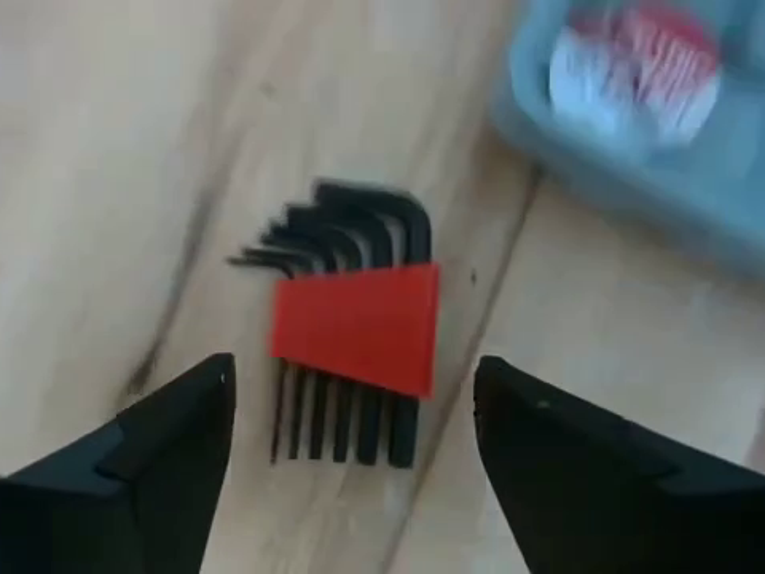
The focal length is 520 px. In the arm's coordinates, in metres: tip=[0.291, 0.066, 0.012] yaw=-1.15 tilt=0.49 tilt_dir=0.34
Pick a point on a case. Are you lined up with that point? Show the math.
Case: at (666, 118)
Spot straight below the gripper: (358, 381)
Offset right in the image ≈ 0.070 m
Offset up in the image ≈ 0.058 m
Image right, in the arm's axes = (cos(yaw), sin(yaw)) = (cos(-1.15), sin(-1.15)) = (0.408, -0.913)
Image up, in the arm's axes = (-sin(yaw), cos(yaw)) = (0.913, 0.408)
Move = offset right × image right + offset up × image up = 0.070 × (0.408, -0.913) + 0.058 × (0.913, 0.408) = (0.082, -0.040) m
Goal = tip + move = (0.291, 0.066) + (0.082, -0.040) = (0.373, 0.026) m
Length of the move = √(0.082² + (-0.040)²) = 0.091 m
Lined up (within 0.02 m)? 0.091 ≥ 0.02, so no
